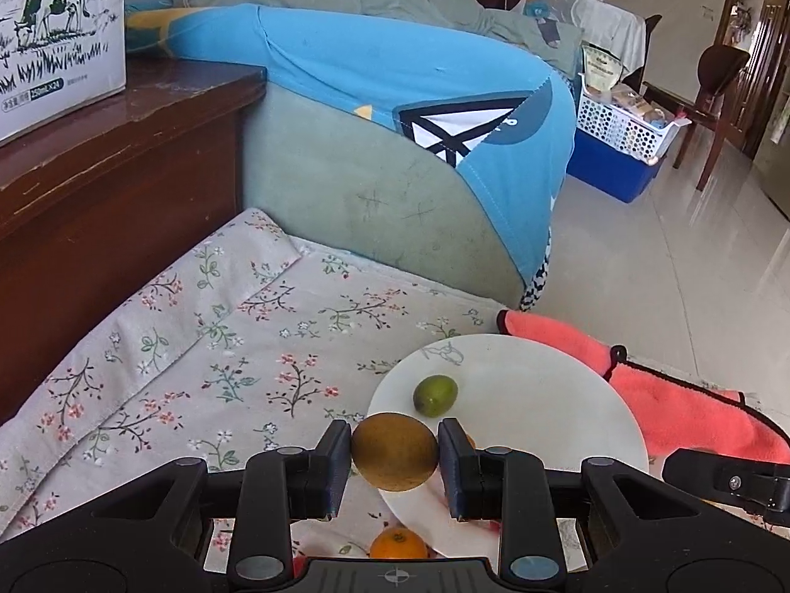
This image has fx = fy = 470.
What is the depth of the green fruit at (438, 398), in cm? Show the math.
True size: about 2.8 cm
Endpoints: (421, 381), (449, 409)
Apparent size = sqrt((449 - 421)^2 + (409 - 381)^2) = 40 px
Distance from the camera = focal length * true size / apparent size = 470 * 2.8 / 40 = 32.9 cm
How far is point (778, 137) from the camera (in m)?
2.44
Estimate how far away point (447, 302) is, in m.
0.45
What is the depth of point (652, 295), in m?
1.17
